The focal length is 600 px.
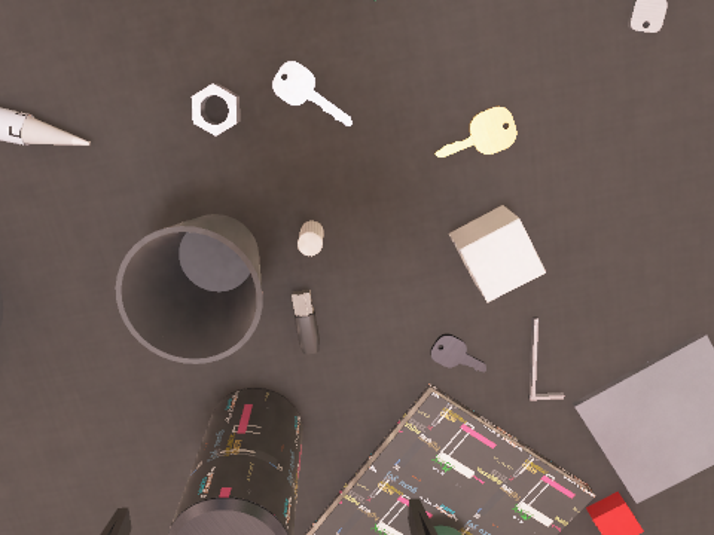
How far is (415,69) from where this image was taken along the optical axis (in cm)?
35.7

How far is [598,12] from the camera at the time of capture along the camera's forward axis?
35.1 centimetres

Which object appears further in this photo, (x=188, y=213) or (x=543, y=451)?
(x=543, y=451)

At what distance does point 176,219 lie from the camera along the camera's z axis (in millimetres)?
380

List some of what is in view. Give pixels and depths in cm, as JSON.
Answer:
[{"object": "nut", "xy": [201, 115], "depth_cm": 34.9}, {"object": "key", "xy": [304, 91], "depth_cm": 35.5}, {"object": "plug", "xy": [305, 321], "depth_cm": 39.1}, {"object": "cube", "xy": [497, 253], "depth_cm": 35.4}, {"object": "cup", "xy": [192, 289], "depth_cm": 38.3}, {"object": "can", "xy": [244, 468], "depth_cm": 32.9}]

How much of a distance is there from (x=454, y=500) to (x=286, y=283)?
200 mm

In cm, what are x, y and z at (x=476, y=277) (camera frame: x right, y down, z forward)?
(7.0, 0.6, 35.8)

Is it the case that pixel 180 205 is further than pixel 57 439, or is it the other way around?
pixel 57 439

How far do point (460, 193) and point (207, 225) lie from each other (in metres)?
0.159

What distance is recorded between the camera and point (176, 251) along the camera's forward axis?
1.239 ft

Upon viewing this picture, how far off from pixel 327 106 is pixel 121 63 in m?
0.125

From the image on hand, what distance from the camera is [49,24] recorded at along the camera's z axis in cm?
34.2

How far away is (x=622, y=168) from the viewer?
1.244ft

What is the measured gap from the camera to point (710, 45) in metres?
0.359

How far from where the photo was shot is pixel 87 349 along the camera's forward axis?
406mm

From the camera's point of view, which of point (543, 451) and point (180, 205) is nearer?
point (180, 205)

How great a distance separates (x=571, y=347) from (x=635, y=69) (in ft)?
0.589

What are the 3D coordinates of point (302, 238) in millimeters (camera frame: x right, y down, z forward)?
(-32, -17, 356)
